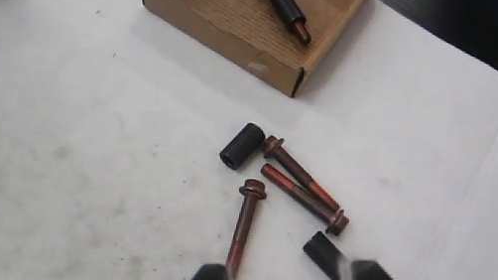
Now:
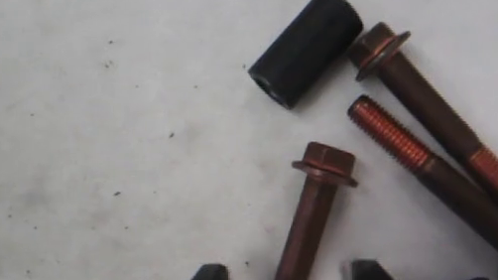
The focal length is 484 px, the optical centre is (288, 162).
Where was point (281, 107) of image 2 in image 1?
[232, 169]
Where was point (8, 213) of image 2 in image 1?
[106, 218]
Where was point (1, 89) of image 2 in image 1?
[103, 164]
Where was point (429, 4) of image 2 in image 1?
[291, 130]
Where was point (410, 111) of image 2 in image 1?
[286, 169]
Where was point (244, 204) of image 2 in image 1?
[217, 210]
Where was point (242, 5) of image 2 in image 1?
[213, 130]
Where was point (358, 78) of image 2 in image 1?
[264, 157]
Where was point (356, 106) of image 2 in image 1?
[264, 168]
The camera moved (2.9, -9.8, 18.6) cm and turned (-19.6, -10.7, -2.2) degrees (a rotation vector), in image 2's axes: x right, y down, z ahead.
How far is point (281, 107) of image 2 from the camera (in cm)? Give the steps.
In image 1: (232, 169)
Lens distortion: small
Corrected for the turn = (232, 169) rotated by (19.6, 10.7, 2.2) degrees = (326, -3)
Shift in y = -3 − 107 = -110 px
Pixels from centre = -3 − 162 = -165 px
Depth = (focal length × move down − pixels from centre × move ahead) ÷ shift = (484 × (-9.8) − (-165) × 18.6) ÷ (-110) = (-4743.2 − (-3069)) ÷ (-110) = -1674.2 ÷ (-110) = 15.2 cm
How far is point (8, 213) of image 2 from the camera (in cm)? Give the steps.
In image 1: (106, 218)
Lens distortion: small
Corrected for the turn = (106, 218) rotated by (19.6, 10.7, 2.2) degrees = (203, 46)
Shift in x = 203 − 8 = 195 px
Pixels from centre = 203 − 288 = -85 px
Depth = (focal length × move right − pixels from centre × move ahead) ÷ shift = (484 × 2.9 − (-85) × 18.6) ÷ 195 = (1403.6 − (-1581)) ÷ 195 = 2984.6 ÷ 195 = 15.3 cm
